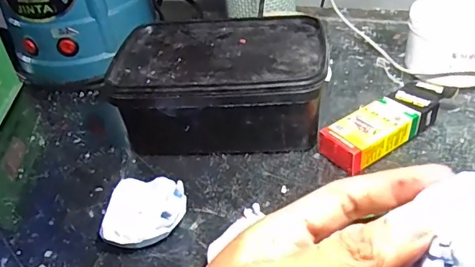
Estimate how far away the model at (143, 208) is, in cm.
34.0
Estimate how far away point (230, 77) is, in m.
0.386
